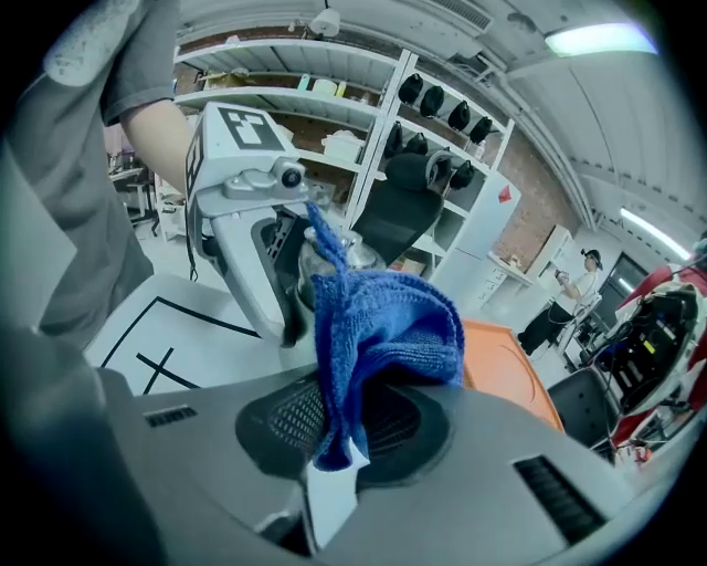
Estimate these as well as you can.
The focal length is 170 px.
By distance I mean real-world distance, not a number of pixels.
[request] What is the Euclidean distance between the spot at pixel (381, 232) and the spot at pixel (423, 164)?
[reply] They're about 28.0 cm apart.
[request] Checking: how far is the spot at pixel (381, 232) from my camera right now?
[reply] I'd estimate 62.3 cm.
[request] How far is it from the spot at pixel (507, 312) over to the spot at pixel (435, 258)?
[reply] ~201.0 cm
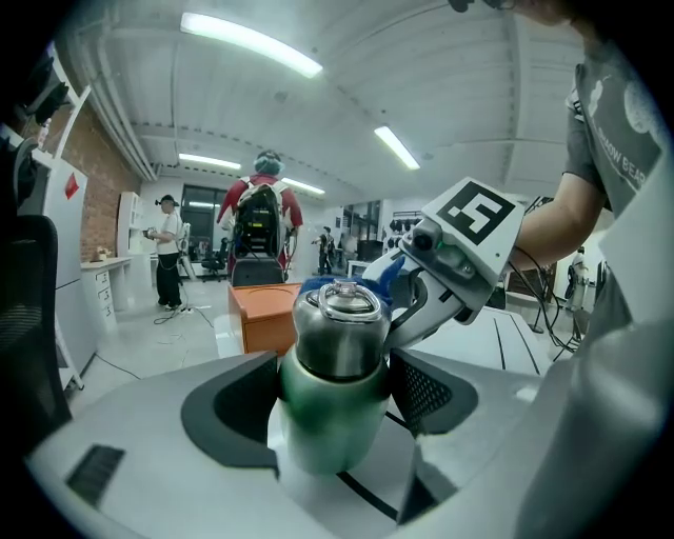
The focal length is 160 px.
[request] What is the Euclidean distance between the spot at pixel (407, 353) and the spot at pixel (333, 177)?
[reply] They're about 453.7 cm apart.
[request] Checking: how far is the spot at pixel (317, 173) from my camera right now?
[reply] I'd estimate 364.1 cm.
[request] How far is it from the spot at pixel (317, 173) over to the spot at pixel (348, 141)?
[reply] ~146.3 cm
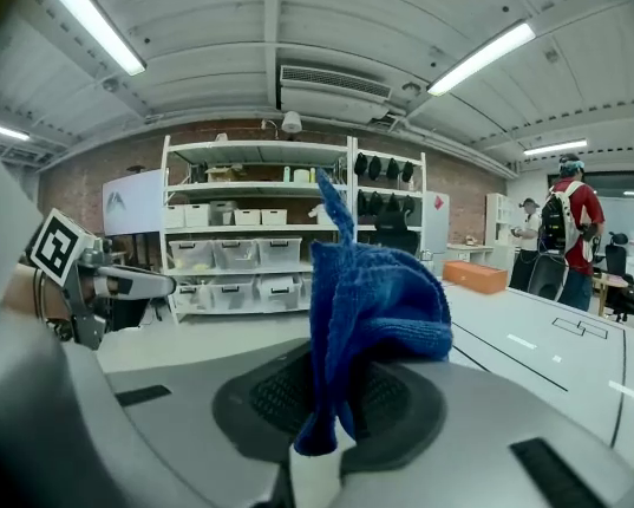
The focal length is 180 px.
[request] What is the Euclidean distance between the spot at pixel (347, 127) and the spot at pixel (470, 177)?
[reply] They're about 288.3 cm apart.
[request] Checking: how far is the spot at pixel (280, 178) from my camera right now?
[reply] I'd estimate 228.4 cm.
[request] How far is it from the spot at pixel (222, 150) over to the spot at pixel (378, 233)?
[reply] ~181.3 cm
